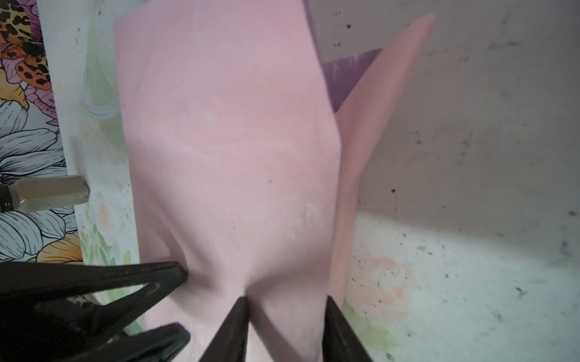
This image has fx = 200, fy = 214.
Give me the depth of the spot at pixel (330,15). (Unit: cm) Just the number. 12.5
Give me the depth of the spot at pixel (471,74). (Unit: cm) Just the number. 9.8
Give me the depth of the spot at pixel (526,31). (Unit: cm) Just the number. 8.7
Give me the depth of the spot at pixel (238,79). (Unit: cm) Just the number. 6.7
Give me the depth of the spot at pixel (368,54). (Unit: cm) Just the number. 11.8
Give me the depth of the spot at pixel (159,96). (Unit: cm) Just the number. 9.4
